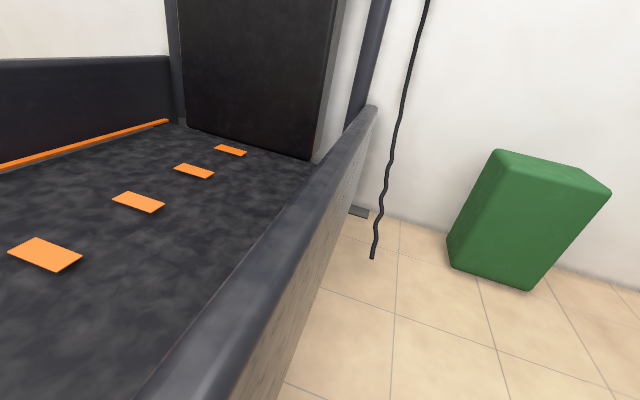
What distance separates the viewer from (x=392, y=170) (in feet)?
3.964

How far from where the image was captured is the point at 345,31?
101.3 centimetres

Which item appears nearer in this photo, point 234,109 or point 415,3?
point 415,3

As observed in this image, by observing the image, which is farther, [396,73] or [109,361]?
[396,73]

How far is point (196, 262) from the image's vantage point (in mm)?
604

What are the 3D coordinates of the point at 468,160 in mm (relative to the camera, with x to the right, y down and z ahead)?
(596, -158, 1102)

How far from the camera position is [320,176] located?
480 millimetres

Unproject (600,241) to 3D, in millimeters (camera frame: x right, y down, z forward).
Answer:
(1129, 167, 1106)

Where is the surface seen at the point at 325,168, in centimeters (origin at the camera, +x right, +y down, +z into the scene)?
(1.0, -5.9, 51.2)

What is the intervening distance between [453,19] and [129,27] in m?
1.354

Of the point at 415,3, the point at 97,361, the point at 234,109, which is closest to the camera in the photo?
the point at 97,361

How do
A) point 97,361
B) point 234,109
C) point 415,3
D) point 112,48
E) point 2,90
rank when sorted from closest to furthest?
point 97,361 → point 2,90 → point 415,3 → point 234,109 → point 112,48

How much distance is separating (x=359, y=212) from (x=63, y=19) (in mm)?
1685

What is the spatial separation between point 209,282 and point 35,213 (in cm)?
46.7

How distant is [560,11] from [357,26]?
2.025 ft

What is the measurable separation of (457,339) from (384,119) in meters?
0.813

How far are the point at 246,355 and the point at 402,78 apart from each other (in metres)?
1.066

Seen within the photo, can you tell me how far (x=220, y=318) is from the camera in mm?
227

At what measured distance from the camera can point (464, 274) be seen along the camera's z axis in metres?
1.061

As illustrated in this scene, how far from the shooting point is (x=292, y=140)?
112.1 cm

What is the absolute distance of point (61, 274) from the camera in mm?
523

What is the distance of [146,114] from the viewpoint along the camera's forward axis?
1.204 m

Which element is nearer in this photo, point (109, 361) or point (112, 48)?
point (109, 361)
